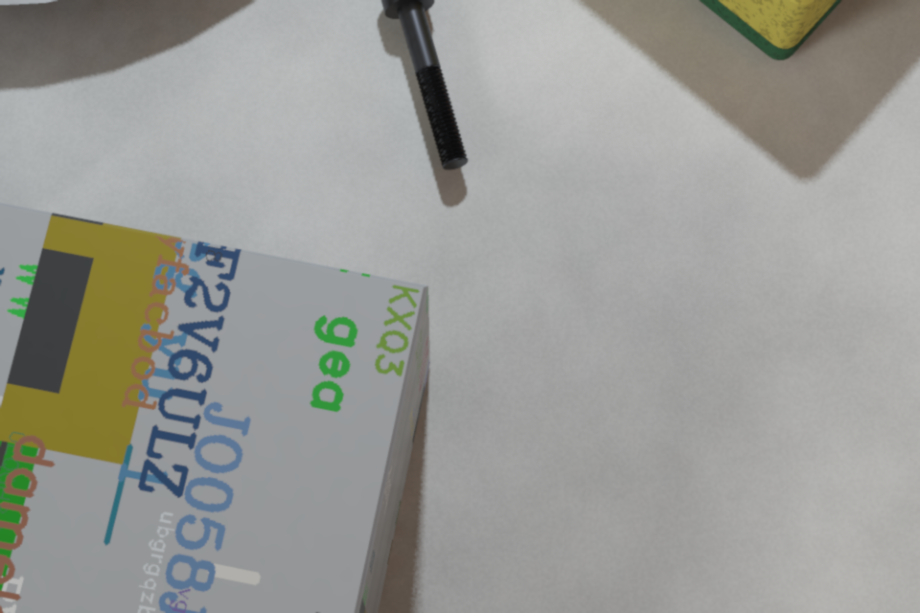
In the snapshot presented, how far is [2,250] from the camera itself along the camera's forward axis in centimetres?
39.8

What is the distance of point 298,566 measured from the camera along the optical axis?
15.07 inches

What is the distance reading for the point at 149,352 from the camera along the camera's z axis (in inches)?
15.47

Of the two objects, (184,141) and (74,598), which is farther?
(184,141)

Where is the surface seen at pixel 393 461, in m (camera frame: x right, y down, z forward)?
(-0.012, 0.028, 0.395)

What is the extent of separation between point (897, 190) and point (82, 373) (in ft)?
0.604

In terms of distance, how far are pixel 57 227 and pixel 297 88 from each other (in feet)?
0.293

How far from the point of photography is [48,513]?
385 mm

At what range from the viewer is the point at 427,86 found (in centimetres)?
46.4

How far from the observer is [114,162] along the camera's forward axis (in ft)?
1.534

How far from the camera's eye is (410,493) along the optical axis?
44.9 centimetres

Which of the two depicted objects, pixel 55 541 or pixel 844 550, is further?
pixel 844 550

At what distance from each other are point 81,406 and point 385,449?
56 millimetres

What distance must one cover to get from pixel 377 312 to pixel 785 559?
0.359ft

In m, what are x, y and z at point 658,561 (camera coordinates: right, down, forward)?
(0.041, 0.053, 0.445)

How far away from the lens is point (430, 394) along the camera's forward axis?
1.491ft

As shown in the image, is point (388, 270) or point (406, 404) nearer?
point (406, 404)
